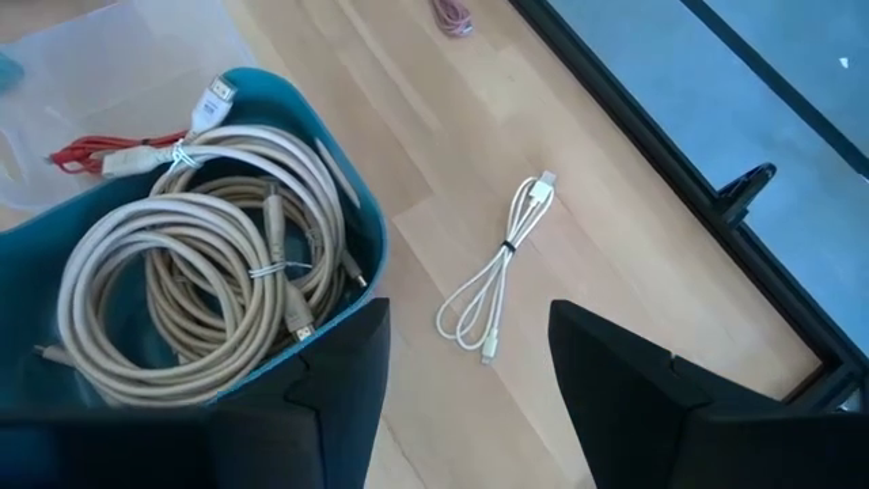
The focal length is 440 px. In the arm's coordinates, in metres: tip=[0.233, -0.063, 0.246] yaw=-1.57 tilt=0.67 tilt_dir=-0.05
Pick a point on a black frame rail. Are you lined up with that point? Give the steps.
Black frame rail: pixel (837, 378)
Spot straight below the gripper: (432, 364)
Offset right in the picture ≈ 0.334 m
Offset up in the picture ≈ -0.010 m
Picture right, in the arm's axes = (cos(yaw), sin(yaw)) = (cos(-1.57), sin(-1.57)) = (0.001, -1.000)
Picture up, in the arm's axes = (-sin(yaw), cos(yaw)) = (1.000, 0.001)
Move = offset right × picture right + offset up × picture up = 0.334 × (0.001, -1.000) + (-0.010) × (1.000, 0.001) = (-0.010, -0.334) m
Target = tip + move = (0.233, -0.063) + (-0.010, -0.334) = (0.223, -0.397) m
Distance to move = √((-0.010)² + (-0.334)²) = 0.334 m
Lined up (within 0.02 m)? 0.334 ≥ 0.02, so no
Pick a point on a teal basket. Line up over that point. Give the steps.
Teal basket: pixel (41, 385)
Spot straight below the gripper: (432, 364)
Offset right in the picture ≈ -0.298 m
Offset up in the picture ≈ -0.019 m
Picture right, in the arm's axes = (cos(yaw), sin(yaw)) = (cos(-1.57), sin(-1.57)) = (0.001, -1.000)
Picture up, in the arm's axes = (-sin(yaw), cos(yaw)) = (1.000, 0.001)
Move = offset right × picture right + offset up × picture up = -0.298 × (0.001, -1.000) + (-0.019) × (1.000, 0.001) = (-0.019, 0.298) m
Target = tip + move = (0.233, -0.063) + (-0.019, 0.298) = (0.214, 0.235) m
Distance to move = √((-0.019)² + 0.298²) = 0.299 m
Lined up already (within 0.02 m)? 0.299 ≥ 0.02, so no
